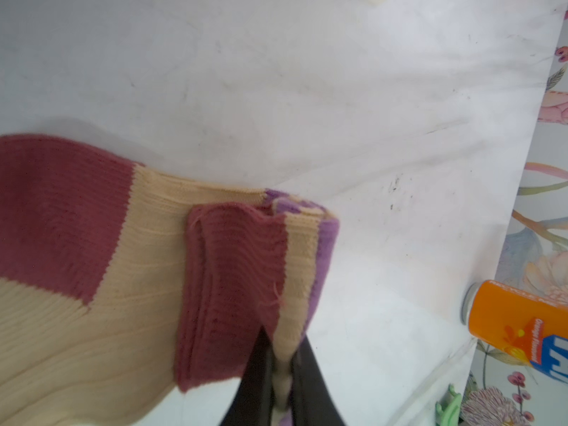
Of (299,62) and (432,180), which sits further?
(432,180)

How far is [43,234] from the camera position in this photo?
0.252ft

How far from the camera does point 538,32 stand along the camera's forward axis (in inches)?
10.91

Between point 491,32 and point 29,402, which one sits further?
point 491,32

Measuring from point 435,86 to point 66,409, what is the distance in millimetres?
276

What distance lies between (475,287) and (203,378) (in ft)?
1.032

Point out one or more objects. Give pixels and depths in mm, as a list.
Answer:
- orange can (552, 339): 226 mm

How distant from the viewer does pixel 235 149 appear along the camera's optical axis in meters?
0.111

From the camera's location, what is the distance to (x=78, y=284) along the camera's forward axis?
8.5 centimetres

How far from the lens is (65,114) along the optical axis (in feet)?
0.253

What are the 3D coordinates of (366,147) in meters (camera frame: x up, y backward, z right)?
(0.041, -0.157, 0.054)

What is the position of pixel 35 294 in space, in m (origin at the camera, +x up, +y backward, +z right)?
(-0.025, -0.079, -0.083)

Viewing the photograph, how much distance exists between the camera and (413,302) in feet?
0.740

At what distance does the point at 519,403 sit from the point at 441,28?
0.476 m

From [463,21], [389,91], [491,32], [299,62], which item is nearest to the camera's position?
[299,62]

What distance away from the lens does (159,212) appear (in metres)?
0.092

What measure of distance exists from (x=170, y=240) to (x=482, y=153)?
12.03 inches

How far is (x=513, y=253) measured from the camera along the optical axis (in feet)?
1.247
